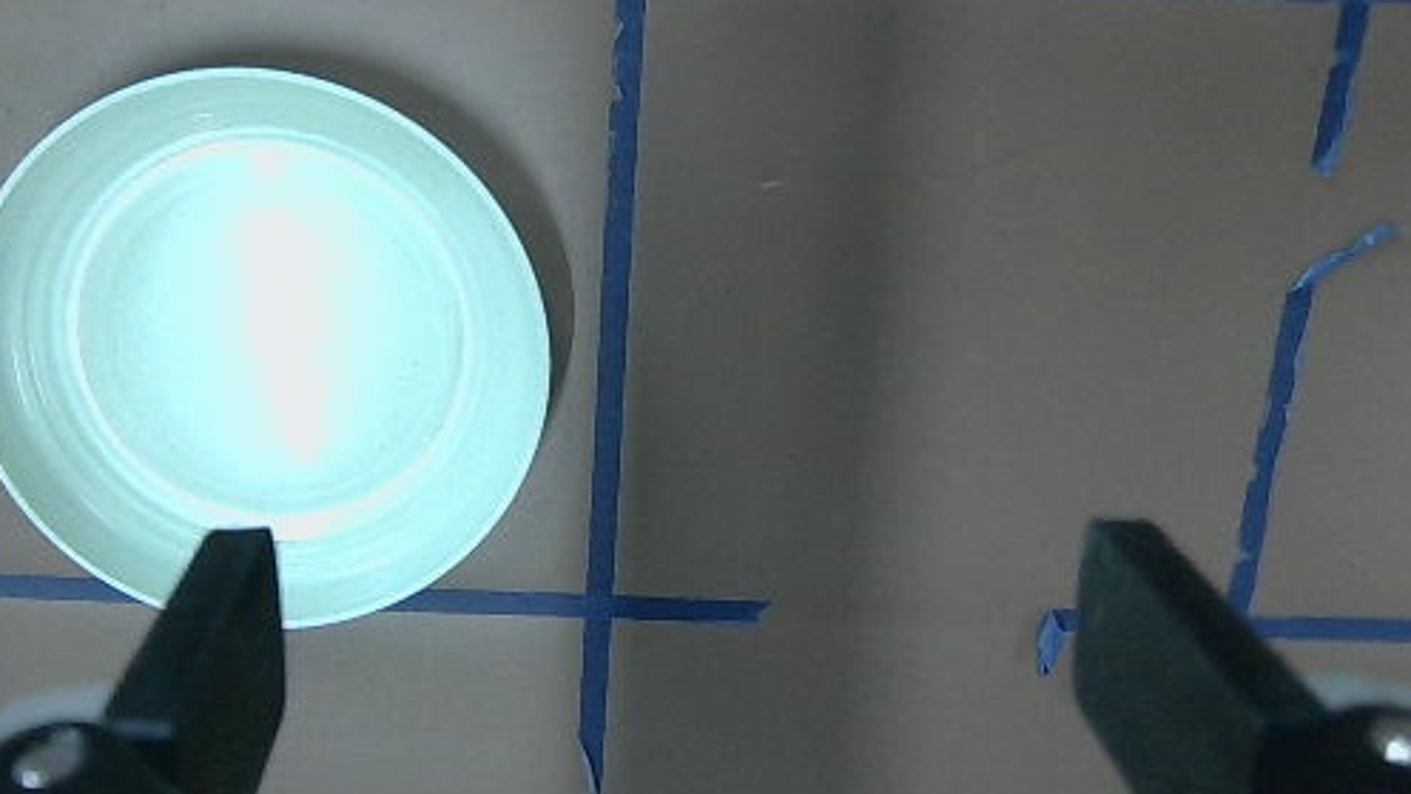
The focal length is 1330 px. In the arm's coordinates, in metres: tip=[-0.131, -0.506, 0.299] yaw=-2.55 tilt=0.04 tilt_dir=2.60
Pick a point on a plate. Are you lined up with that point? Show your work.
Plate: at (251, 308)
Going straight down, the gripper lands at: (619, 141)
Error right in the picture ~ -0.128 m
Error up in the picture ~ -0.055 m
Picture right, in the arm's axes = (cos(yaw), sin(yaw)) = (cos(-2.55), sin(-2.55)) = (-0.830, -0.558)
Picture up, in the arm's axes = (-sin(yaw), cos(yaw)) = (0.558, -0.830)
Move = error right * picture right + error up * picture up = -0.128 * (-0.830, -0.558) + (-0.055) * (0.558, -0.830) = (0.076, 0.117) m
Target = tip + move = (-0.131, -0.506) + (0.076, 0.117) = (-0.055, -0.389) m
Length of the move = sqrt(0.076**2 + 0.117**2) = 0.140 m
Lined up (within 0.02 m)? 0.140 >= 0.02, so no
